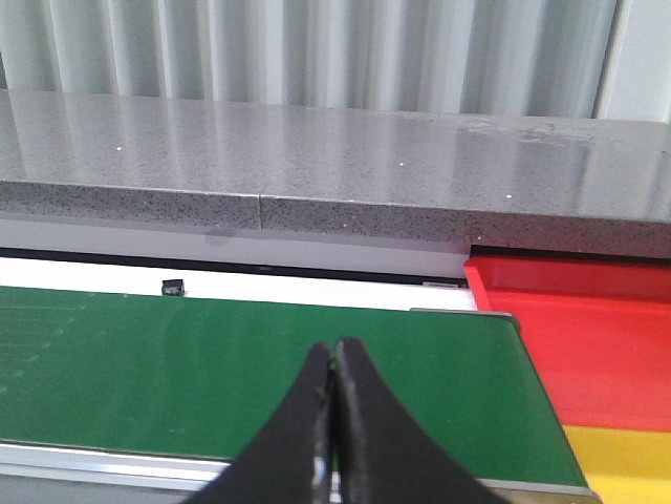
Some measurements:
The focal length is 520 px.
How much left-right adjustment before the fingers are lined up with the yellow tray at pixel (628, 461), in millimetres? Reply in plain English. The arm's lateral step to align the jaws with the yellow tray at pixel (628, 461) is 186 millimetres to the right.
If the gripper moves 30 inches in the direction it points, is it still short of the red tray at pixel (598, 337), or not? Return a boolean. false
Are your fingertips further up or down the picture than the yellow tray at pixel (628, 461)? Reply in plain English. In the picture, the fingertips appear further up.
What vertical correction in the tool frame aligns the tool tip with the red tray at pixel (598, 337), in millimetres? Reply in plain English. The TCP, moving up or down in gripper coordinates to center on the red tray at pixel (598, 337), needs to go 185 millimetres down.
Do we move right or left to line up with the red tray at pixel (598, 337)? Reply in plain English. To grasp the red tray at pixel (598, 337), the jaws have to slide right.
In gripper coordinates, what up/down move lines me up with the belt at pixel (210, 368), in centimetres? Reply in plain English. The gripper's vertical error to the belt at pixel (210, 368), expressed in its own frame, is 11.4 centimetres down.
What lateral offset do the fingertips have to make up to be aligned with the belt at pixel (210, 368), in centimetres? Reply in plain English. The TCP must translate sideways to align with the belt at pixel (210, 368), by 7.9 centimetres to the left.
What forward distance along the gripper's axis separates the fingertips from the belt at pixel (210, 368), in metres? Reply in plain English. The belt at pixel (210, 368) lies ahead of the gripper tips, along the gripper axis, by 0.171 metres.
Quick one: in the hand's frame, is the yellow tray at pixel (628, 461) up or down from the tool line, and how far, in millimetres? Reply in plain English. In the gripper's frame, the vertical correction needed to align with the yellow tray at pixel (628, 461) is 179 millimetres down.
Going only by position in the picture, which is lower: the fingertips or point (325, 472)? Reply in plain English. Point (325, 472) is lower in the picture.
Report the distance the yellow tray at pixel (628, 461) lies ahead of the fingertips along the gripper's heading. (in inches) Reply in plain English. Along the gripper's pointing direction, the yellow tray at pixel (628, 461) lies ahead of the fingertips by 6.5 inches.
